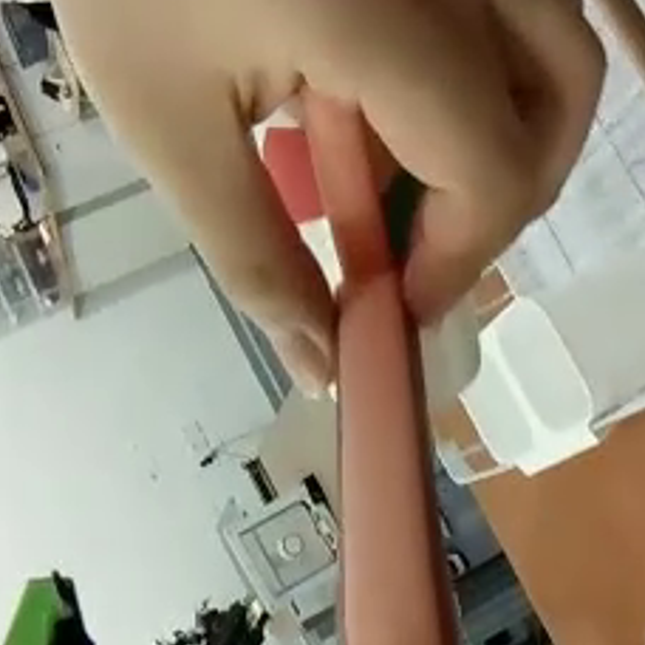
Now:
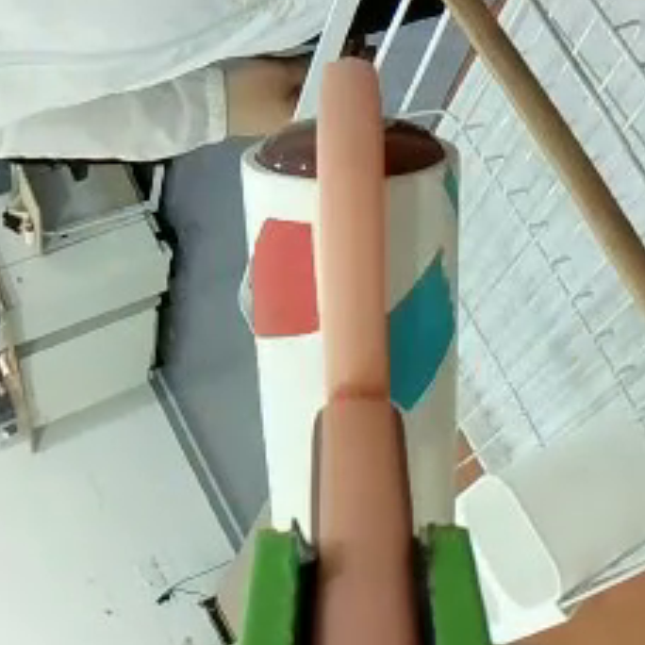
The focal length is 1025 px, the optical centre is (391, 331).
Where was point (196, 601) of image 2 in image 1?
[239, 462]
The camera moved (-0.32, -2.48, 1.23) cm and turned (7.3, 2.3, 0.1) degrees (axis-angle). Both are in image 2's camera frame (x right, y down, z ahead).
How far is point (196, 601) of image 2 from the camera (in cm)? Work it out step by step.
In image 1: (239, 462)
Lens distortion: too large to triangulate
Depth by eye ≈ 514.4 cm
